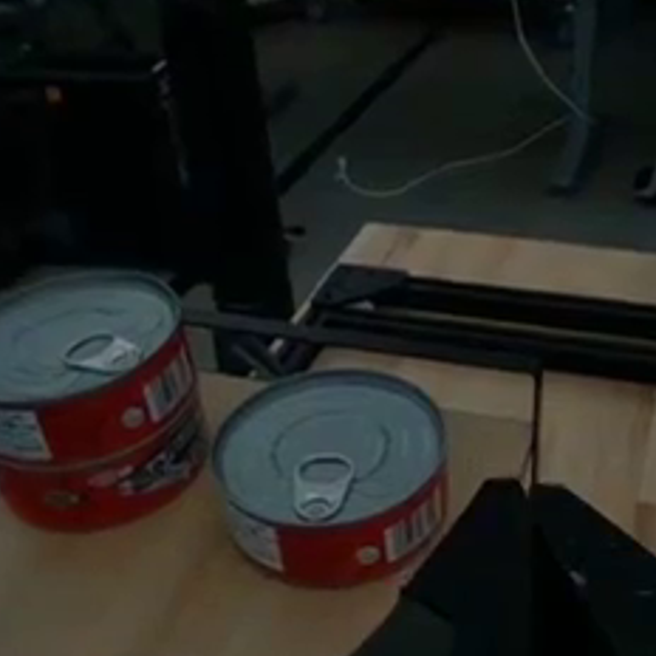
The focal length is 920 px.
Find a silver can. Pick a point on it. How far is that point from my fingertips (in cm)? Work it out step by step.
Where the fingertips would meet: pixel (544, 532), depth ≈ 11.0 cm
Silver can: pixel (329, 448), depth ≈ 32.7 cm
Forward = object depth − fingertip depth = 32.7 − 11.0 = 21.7 cm
Right of the fingertips ≈ -5.6 cm
Down from the fingertips ≈ 0.8 cm
Distance = √(forward² + right² + down²) = √(21.7² + (-5.6)² + 0.8²) = 22.4 cm
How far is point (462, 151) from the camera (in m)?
3.051
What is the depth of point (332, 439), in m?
0.330
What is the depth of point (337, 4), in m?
4.521
